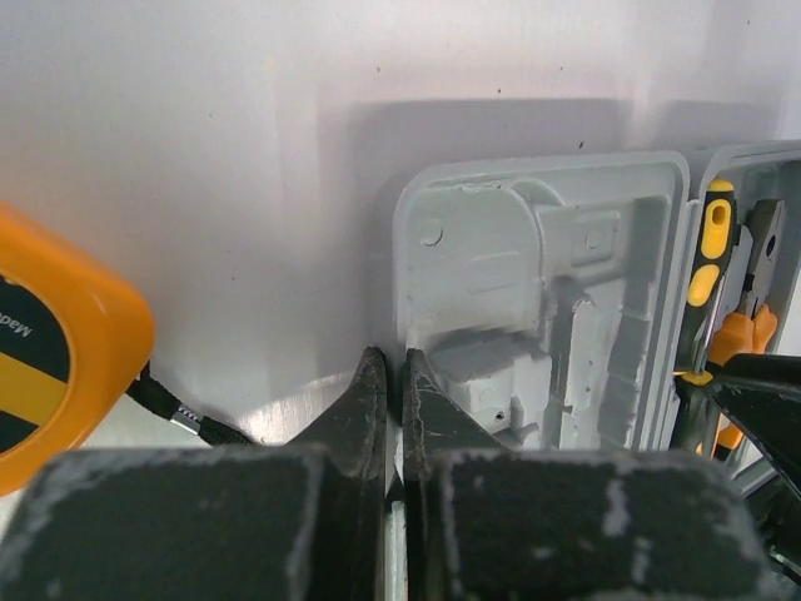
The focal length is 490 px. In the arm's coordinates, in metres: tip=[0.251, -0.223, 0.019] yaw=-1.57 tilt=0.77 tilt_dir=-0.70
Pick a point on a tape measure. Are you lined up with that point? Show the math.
Tape measure: at (76, 324)
Going straight down, the gripper lands at: (381, 351)
Gap right in the picture ≈ -0.077 m
Gap up in the picture ≈ 0.031 m
Picture right, in the arm's axes = (cos(yaw), sin(yaw)) = (cos(-1.57), sin(-1.57)) = (0.001, -1.000)
Picture up, in the arm's axes = (-sin(yaw), cos(yaw)) = (1.000, 0.001)
Move = gap right × picture right + gap up × picture up = -0.077 × (0.001, -1.000) + 0.031 × (1.000, 0.001) = (0.031, 0.077) m
Target = tip + move = (0.251, -0.223) + (0.031, 0.077) = (0.282, -0.146) m
Length of the move = √(0.031² + 0.077²) = 0.083 m
Lined up (within 0.02 m)? 0.083 ≥ 0.02, so no
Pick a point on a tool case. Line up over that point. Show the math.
Tool case: at (541, 269)
Going straight down, the gripper lands at: (381, 351)
Gap right in the picture ≈ 0.063 m
Gap up in the picture ≈ 0.019 m
Picture right, in the arm's axes = (cos(yaw), sin(yaw)) = (cos(-1.57), sin(-1.57)) = (0.001, -1.000)
Picture up, in the arm's axes = (-sin(yaw), cos(yaw)) = (1.000, 0.001)
Move = gap right × picture right + gap up × picture up = 0.063 × (0.001, -1.000) + 0.019 × (1.000, 0.001) = (0.019, -0.063) m
Target = tip + move = (0.251, -0.223) + (0.019, -0.063) = (0.270, -0.286) m
Length of the move = √(0.019² + (-0.063)²) = 0.066 m
Already lined up (within 0.02 m)? 0.066 ≥ 0.02, so no
